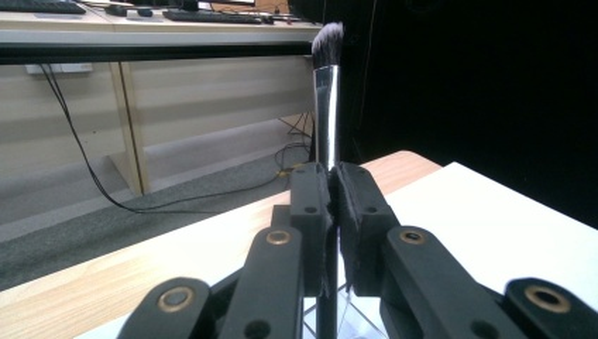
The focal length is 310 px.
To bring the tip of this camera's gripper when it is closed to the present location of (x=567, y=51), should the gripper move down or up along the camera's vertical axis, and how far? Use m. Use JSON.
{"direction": "up", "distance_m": 0.307}

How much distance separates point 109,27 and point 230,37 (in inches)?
16.63

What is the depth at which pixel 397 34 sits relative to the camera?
1185mm

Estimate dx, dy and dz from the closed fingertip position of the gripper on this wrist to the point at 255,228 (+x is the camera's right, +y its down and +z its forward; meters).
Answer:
(-0.064, 0.069, 0.276)

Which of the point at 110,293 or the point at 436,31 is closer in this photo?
the point at 110,293

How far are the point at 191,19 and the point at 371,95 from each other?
83.7cm

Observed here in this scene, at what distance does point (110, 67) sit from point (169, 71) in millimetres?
216

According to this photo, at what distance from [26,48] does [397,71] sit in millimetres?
1144

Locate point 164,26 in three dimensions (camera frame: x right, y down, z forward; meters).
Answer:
(-0.490, -0.521, 1.109)

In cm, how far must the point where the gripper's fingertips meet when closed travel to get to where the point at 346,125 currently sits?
138.7

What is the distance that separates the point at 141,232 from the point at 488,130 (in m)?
1.346

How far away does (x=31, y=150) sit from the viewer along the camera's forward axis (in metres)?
1.031

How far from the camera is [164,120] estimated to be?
4.318ft

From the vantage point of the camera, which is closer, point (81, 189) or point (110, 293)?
point (110, 293)

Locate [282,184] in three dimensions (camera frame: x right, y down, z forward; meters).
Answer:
(-0.085, 0.086, 1.689)

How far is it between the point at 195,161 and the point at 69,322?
4.807ft

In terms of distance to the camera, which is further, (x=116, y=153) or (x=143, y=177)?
(x=143, y=177)

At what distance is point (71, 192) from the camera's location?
1307 millimetres

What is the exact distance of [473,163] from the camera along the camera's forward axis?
3.418ft

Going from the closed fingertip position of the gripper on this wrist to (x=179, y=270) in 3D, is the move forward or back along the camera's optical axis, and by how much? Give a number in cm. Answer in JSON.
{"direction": "forward", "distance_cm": 20.8}

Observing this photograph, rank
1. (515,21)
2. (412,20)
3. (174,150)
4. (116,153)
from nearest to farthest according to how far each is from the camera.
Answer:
(515,21) < (412,20) < (116,153) < (174,150)

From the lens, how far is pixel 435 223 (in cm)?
40.4

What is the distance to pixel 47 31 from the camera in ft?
2.923

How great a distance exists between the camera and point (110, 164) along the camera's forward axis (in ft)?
4.939

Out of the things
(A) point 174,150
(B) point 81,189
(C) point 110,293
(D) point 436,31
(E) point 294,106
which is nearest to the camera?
(C) point 110,293

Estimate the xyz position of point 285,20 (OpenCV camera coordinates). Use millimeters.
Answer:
(-69, -810, 1663)

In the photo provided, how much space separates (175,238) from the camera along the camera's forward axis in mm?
358
